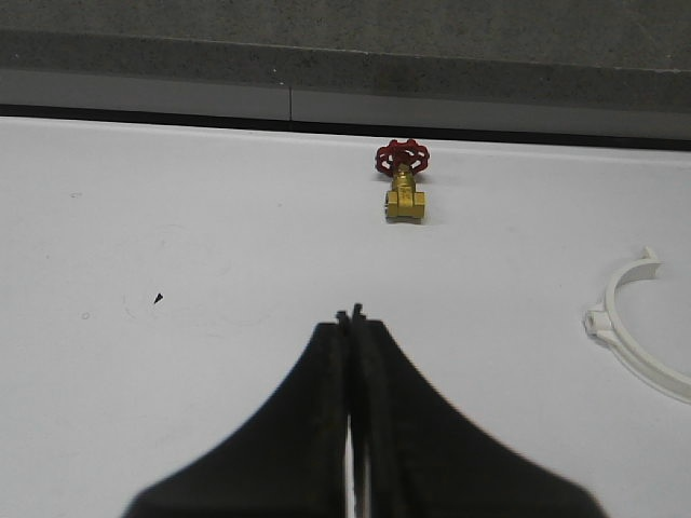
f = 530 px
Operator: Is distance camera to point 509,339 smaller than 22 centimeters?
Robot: Nope.
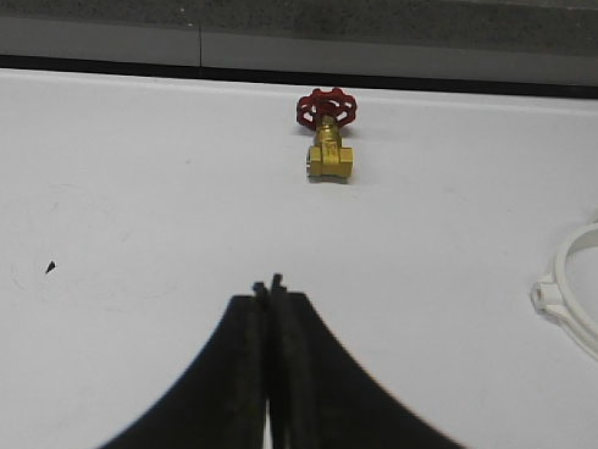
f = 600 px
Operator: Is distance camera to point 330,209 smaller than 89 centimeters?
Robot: Yep.
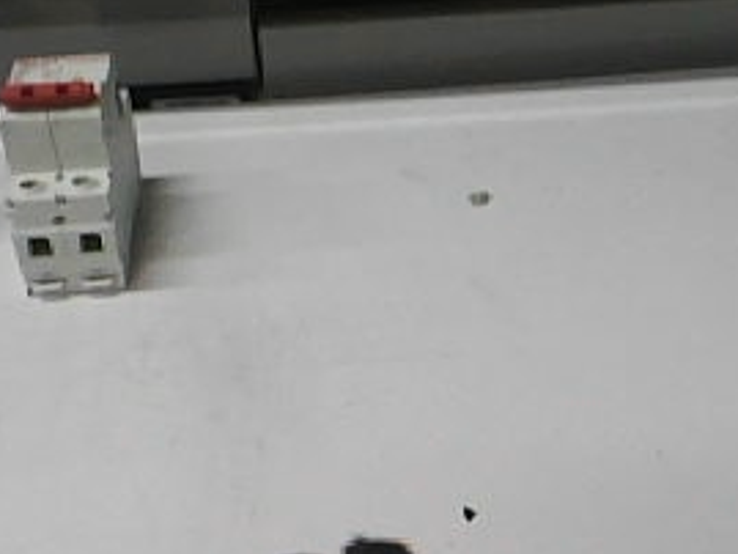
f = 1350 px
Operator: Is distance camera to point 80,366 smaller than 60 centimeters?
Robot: Yep.
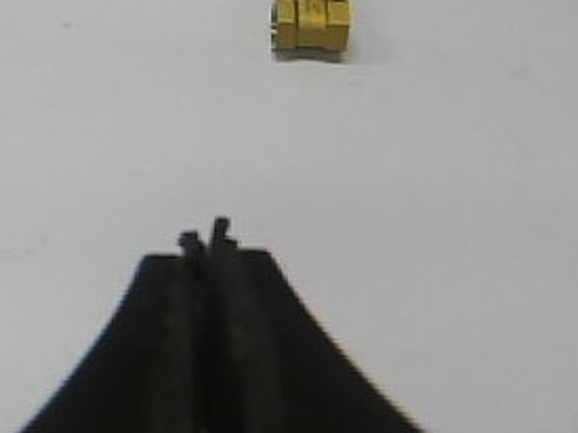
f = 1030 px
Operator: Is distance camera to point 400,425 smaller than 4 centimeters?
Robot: Nope.
